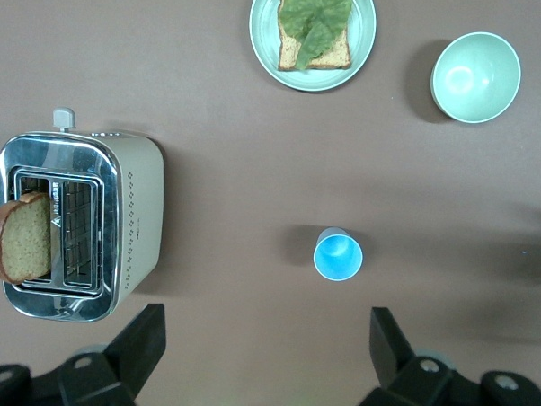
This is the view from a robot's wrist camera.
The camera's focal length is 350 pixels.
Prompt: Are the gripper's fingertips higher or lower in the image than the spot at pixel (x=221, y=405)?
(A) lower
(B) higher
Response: (B)

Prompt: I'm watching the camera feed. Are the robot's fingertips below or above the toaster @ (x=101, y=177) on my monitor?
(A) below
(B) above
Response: (A)

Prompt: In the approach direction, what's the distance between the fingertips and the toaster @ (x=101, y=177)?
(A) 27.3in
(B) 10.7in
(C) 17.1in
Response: (B)

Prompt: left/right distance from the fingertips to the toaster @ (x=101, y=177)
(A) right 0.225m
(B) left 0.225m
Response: (B)

